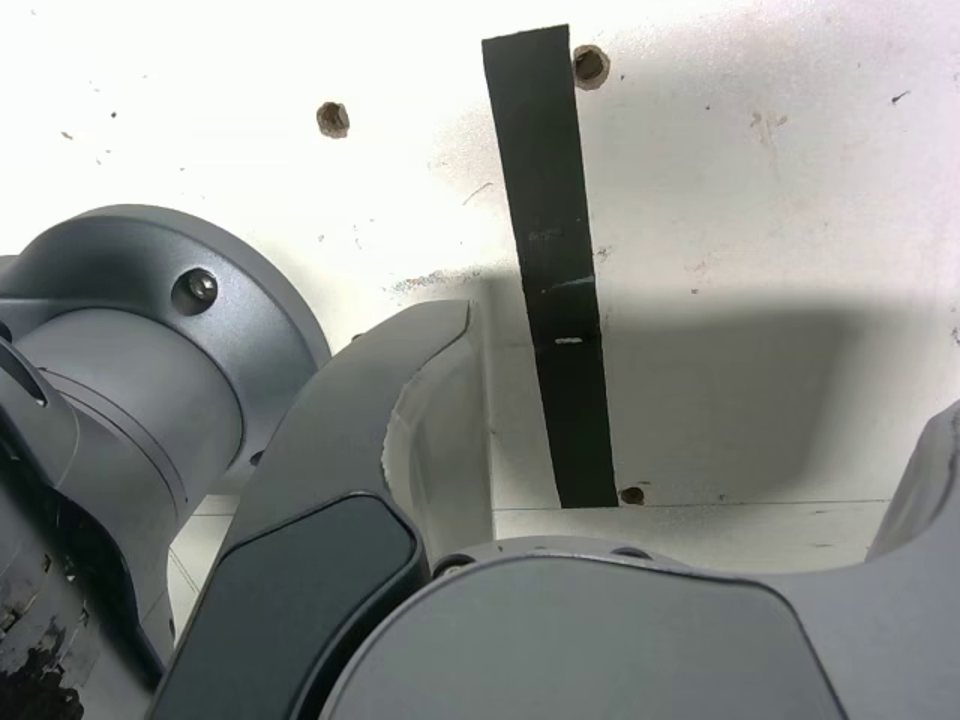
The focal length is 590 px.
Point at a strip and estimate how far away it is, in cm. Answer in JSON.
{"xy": [558, 300], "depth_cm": 16.7}
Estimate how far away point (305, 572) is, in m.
0.066
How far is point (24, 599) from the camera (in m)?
0.107
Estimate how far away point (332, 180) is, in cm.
15.7
